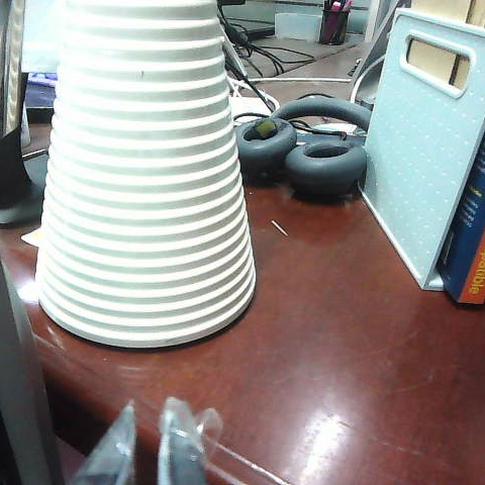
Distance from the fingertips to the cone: 18.5 centimetres.
